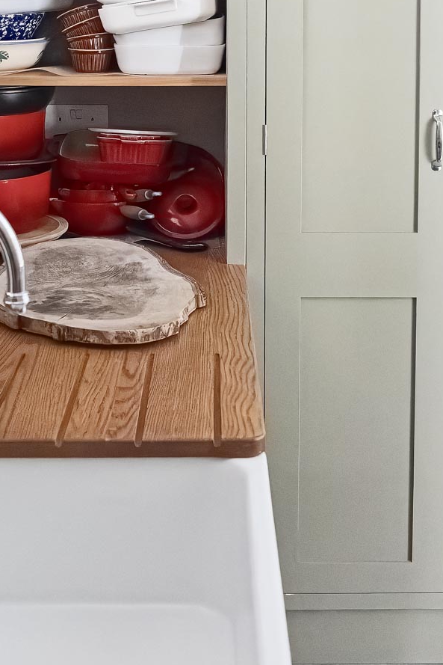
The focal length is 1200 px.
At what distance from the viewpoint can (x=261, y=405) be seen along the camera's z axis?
178cm

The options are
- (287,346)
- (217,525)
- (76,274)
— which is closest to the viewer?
(217,525)

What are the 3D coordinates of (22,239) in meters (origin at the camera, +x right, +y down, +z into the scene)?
(-0.41, -0.19, 2.51)

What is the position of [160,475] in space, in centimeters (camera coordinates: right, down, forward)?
(-8, 19, 163)

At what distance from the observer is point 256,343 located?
2699mm

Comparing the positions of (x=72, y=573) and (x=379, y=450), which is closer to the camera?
(x=72, y=573)

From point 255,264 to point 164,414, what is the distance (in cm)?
99

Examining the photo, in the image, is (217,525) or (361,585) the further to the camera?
(361,585)

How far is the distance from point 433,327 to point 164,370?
965 millimetres

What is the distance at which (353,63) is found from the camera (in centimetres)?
255

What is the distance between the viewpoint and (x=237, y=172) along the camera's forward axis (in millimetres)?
2585

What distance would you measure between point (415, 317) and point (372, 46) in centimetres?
60

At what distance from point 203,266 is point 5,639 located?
44.6 inches

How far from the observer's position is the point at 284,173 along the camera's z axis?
8.50 feet

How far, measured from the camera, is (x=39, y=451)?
161 cm

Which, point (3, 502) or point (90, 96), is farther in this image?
point (90, 96)

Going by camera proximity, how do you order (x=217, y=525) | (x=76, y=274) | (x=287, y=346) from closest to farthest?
1. (x=217, y=525)
2. (x=76, y=274)
3. (x=287, y=346)

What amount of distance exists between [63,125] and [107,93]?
13cm

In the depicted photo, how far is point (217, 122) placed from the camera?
2.94 meters

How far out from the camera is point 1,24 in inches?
100.0

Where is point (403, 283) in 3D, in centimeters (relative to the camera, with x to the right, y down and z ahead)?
(40, -11, 265)

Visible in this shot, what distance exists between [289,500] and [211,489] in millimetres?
1155

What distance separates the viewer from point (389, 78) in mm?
2558
